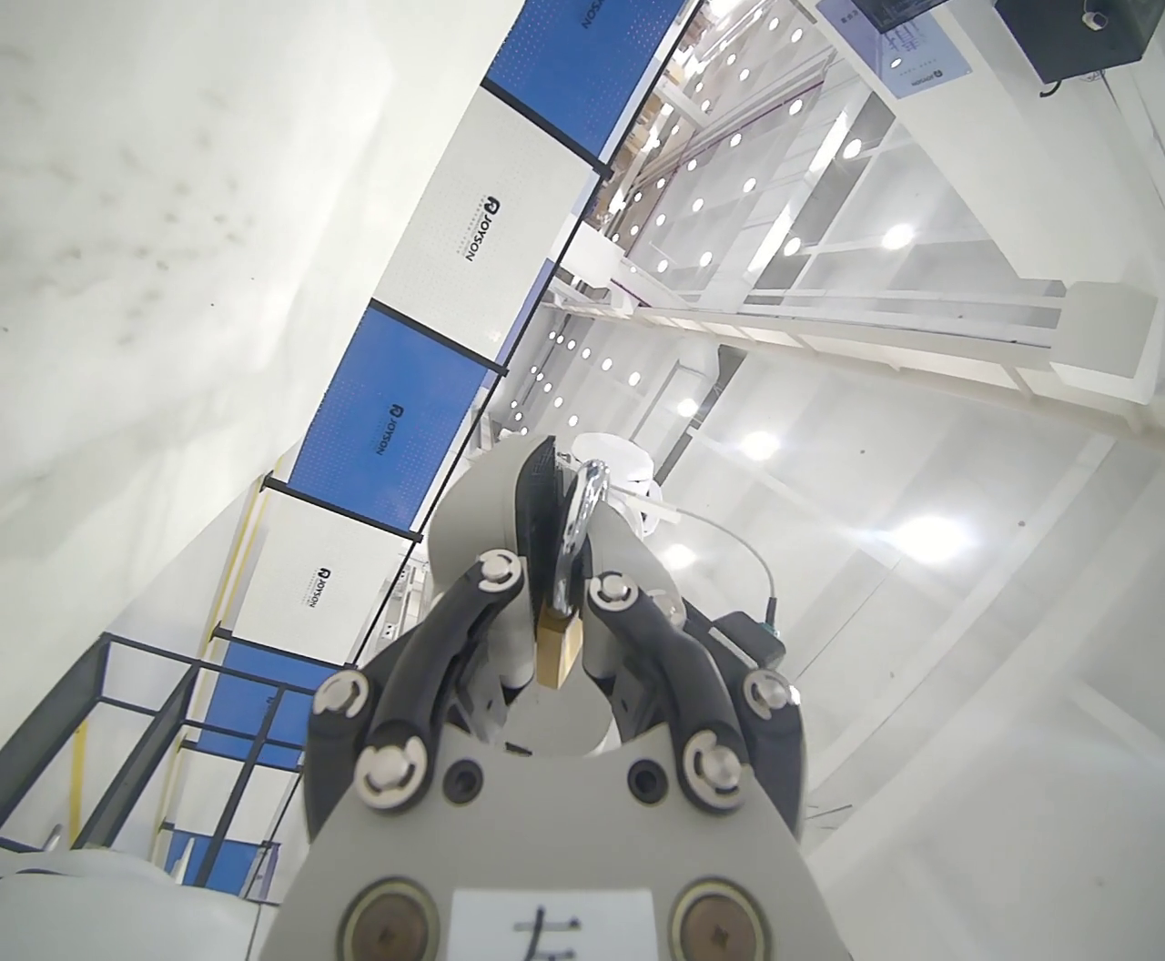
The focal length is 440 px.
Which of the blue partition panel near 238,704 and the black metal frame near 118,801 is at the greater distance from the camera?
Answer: the blue partition panel
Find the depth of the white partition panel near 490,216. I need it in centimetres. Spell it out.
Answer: two hundred sixty-nine centimetres
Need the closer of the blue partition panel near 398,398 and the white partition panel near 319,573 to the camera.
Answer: the blue partition panel
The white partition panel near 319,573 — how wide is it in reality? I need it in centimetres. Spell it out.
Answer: ninety-six centimetres
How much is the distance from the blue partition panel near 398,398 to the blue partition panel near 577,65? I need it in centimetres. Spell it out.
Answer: two hundred twenty-eight centimetres
